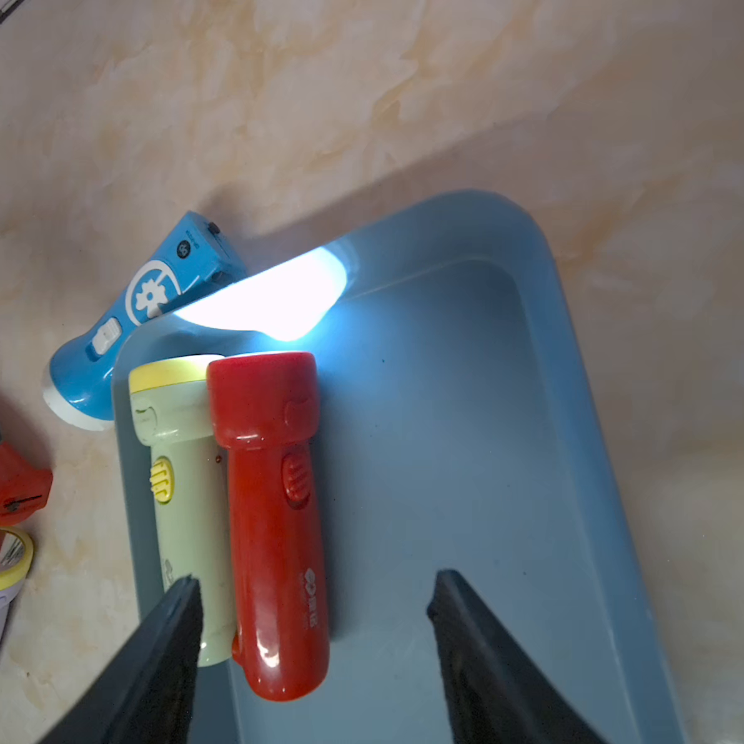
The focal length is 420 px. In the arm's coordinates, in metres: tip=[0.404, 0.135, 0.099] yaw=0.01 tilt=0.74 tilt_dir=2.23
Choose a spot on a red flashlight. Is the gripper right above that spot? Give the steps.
Red flashlight: pixel (263, 391)
Going straight down, the gripper lands at: (423, 517)
Error right in the picture ≈ -0.049 m
Error up in the picture ≈ 0.046 m
Picture right, in the arm's axes = (cos(yaw), sin(yaw)) = (cos(0.01), sin(0.01)) = (1.000, 0.010)
Picture up, in the arm's axes = (-sin(yaw), cos(yaw)) = (-0.010, 1.000)
Move = error right × picture right + error up × picture up = -0.049 × (1.000, 0.010) + 0.046 × (-0.010, 1.000) = (-0.049, 0.046) m
Goal = tip + move = (0.404, 0.135) + (-0.049, 0.046) = (0.355, 0.181) m
Distance to move = √((-0.049)² + 0.046²) = 0.067 m
Lined up (within 0.02 m)? 0.067 ≥ 0.02, so no
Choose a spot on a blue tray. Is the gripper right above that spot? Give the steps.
Blue tray: pixel (463, 470)
Going straight down, the gripper lands at: (423, 517)
Error right in the picture ≈ 0.017 m
Error up in the picture ≈ 0.019 m
Picture right, in the arm's axes = (cos(yaw), sin(yaw)) = (cos(0.01), sin(0.01)) = (1.000, 0.010)
Picture up, in the arm's axes = (-sin(yaw), cos(yaw)) = (-0.010, 1.000)
Move = error right × picture right + error up × picture up = 0.017 × (1.000, 0.010) + 0.019 × (-0.010, 1.000) = (0.017, 0.019) m
Goal = tip + move = (0.404, 0.135) + (0.017, 0.019) = (0.421, 0.154) m
Distance to move = √(0.017² + 0.019²) = 0.025 m
Lined up (within 0.02 m)? 0.025 ≥ 0.02, so no
